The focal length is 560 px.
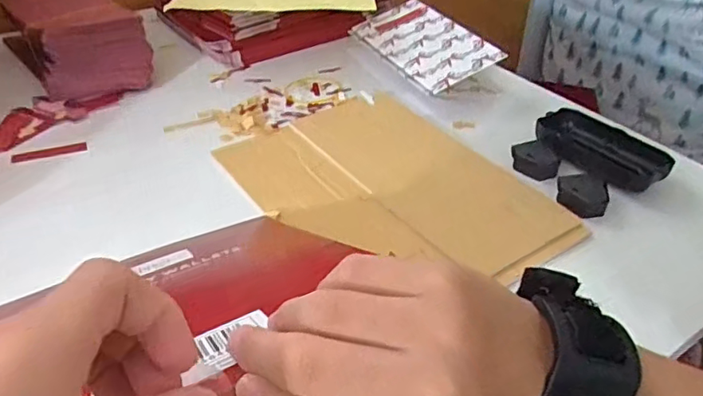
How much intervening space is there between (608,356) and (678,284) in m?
0.219

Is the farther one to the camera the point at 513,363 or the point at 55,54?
the point at 55,54

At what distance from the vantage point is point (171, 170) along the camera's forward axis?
482mm

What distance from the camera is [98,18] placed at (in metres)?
0.560

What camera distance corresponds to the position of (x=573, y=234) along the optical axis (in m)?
0.421

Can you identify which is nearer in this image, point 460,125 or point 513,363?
point 513,363

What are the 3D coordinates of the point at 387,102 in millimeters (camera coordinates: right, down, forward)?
(36, -95, 556)

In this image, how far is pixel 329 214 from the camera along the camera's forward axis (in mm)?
435

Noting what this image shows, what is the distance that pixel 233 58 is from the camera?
0.626 meters

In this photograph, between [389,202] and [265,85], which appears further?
[265,85]

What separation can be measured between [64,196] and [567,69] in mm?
1235

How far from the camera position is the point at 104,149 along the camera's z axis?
50.2cm

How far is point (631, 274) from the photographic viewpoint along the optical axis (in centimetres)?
38.4

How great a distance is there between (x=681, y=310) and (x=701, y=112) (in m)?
1.033

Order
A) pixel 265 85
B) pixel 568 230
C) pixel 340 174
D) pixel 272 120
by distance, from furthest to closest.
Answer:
pixel 265 85
pixel 272 120
pixel 340 174
pixel 568 230

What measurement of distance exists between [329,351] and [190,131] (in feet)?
1.322

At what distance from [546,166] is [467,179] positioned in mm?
72

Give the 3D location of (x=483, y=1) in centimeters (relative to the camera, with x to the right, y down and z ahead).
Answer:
(29.0, -42.9, 121.8)

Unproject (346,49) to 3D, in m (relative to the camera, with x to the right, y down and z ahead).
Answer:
(-0.006, -0.181, 0.679)

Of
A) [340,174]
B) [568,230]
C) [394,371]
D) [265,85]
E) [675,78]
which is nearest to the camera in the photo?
[394,371]

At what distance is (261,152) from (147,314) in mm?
345

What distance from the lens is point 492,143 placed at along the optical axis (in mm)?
512

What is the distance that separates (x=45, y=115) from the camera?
538 millimetres
